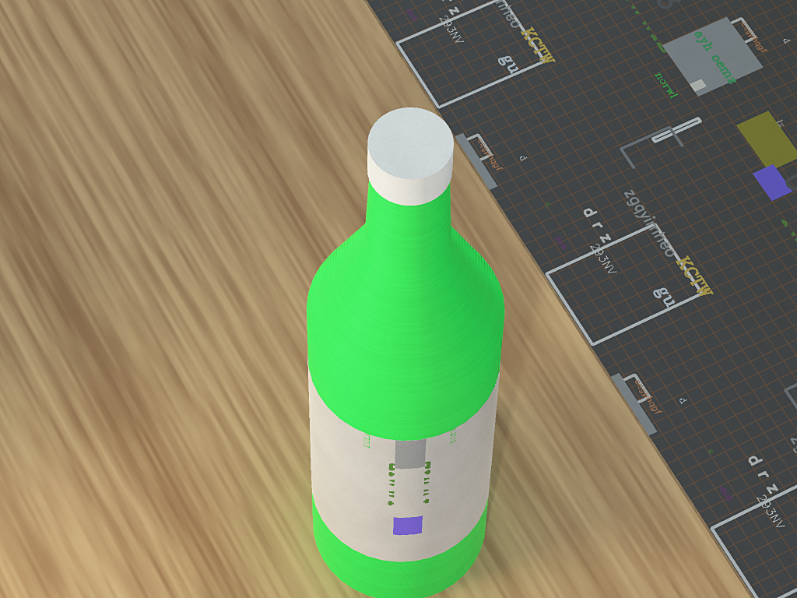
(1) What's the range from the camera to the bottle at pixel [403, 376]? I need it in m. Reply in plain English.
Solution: Depth: 1.07 m.
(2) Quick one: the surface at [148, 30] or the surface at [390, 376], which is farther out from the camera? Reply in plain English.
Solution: The farther one is the surface at [148, 30].
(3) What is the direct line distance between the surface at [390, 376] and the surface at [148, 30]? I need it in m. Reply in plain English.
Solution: About 0.37 m.
